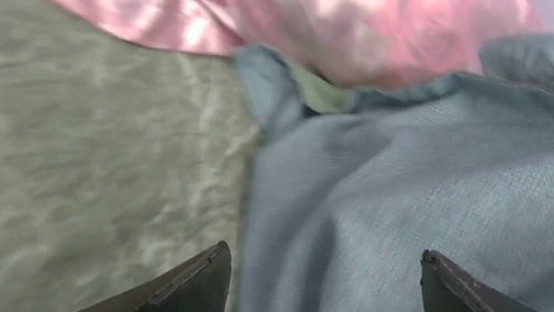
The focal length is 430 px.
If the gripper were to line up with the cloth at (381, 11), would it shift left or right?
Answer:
right
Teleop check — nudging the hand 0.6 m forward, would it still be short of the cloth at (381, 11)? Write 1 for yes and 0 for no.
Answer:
0
